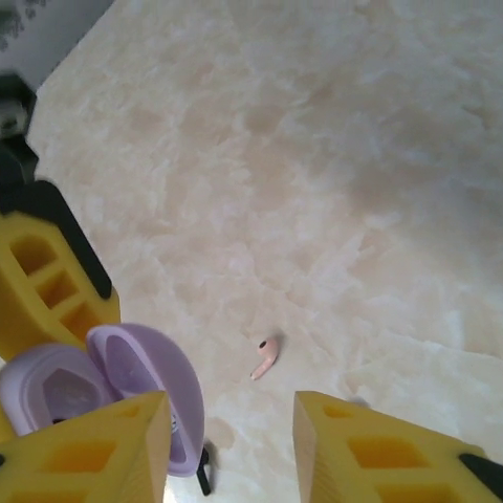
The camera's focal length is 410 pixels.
Operator: Gripper stays still; the light purple round charging case seen at <139, 361> moves. Left or right in the image to align?
Robot: right
Operator: The earbud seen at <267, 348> is where the light purple round charging case seen at <139, 361> needs to go. Does it have to move closer to the camera or farther from the camera?
Robot: farther
Operator: Would a person carrying the light purple round charging case seen at <139, 361> over to the earbud have to move it toward the right or the left side of the photo?
Robot: right
